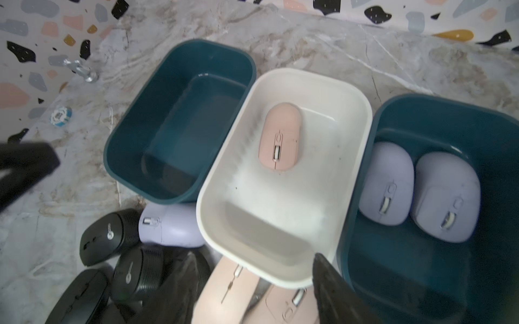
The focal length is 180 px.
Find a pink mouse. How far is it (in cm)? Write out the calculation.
Pixel: (280, 135)
Endpoints: (276, 169), (284, 103)
Apparent size = sqrt((284 - 276)^2 + (169 - 103)^2) = 66 px
Real size: about 10.1 cm
Distance = focal length * real size / apparent size = 180 * 10.1 / 66 = 27.5 cm
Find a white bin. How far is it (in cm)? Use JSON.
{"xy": [271, 217], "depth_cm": 26.2}
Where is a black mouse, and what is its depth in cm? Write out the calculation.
Pixel: (110, 235)
Endpoints: (79, 250), (138, 222)
Apparent size = sqrt((138 - 79)^2 + (250 - 222)^2) = 65 px
Real size: about 9.3 cm
Distance = focal length * real size / apparent size = 180 * 9.3 / 65 = 25.8 cm
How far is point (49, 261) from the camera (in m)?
0.288
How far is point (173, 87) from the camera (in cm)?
32.6
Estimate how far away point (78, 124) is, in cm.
36.9
